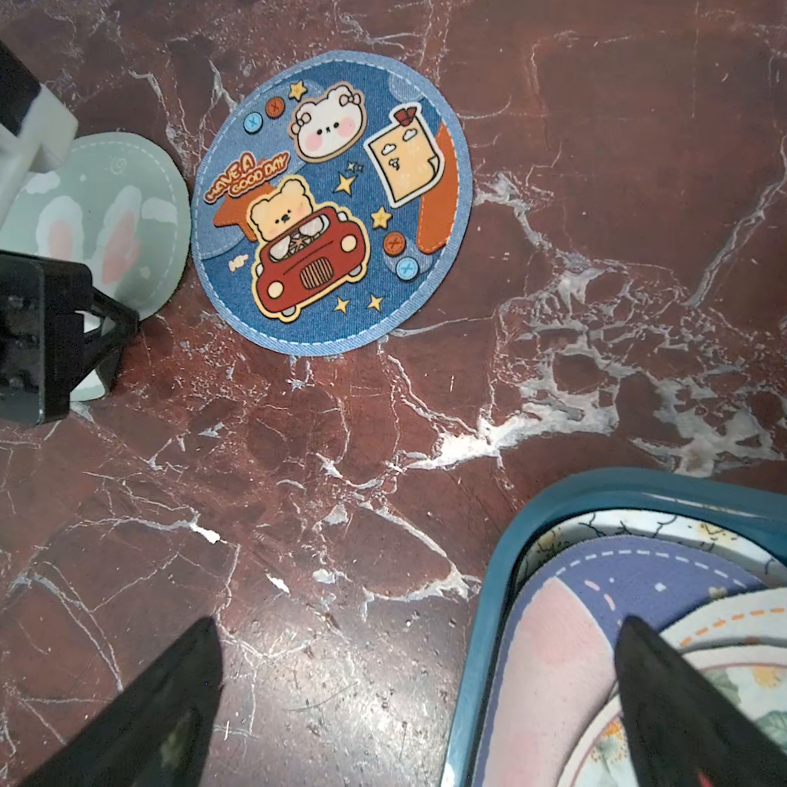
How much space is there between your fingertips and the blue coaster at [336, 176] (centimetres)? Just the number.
25.2

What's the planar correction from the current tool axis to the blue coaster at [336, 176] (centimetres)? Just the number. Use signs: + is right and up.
[-5.0, 7.4]

